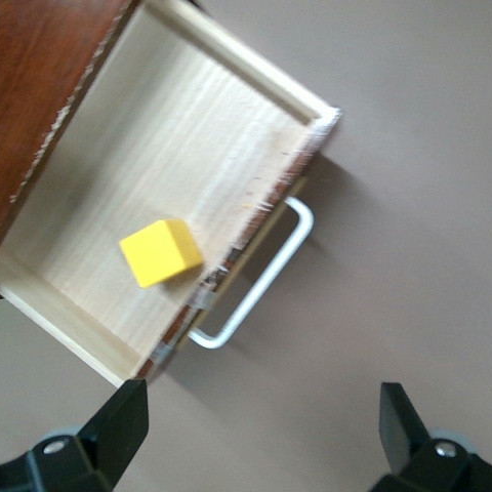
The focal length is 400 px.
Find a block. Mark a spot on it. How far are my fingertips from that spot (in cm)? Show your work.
Where the fingertips would meet: pixel (267, 392), depth ≈ 16.4 cm
Block: pixel (162, 252), depth ≈ 35.7 cm
Ahead = object depth - fingertip depth = 35.7 - 16.4 = 19.3 cm
Right of the fingertips ≈ -10.8 cm
Down from the fingertips ≈ -5.5 cm
Total distance = √(ahead² + right² + down²) = √(19.3² + (-10.8)² + (-5.5)²) = 22.8 cm
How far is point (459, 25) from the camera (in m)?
0.46
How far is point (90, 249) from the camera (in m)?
0.42
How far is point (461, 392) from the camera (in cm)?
47.0
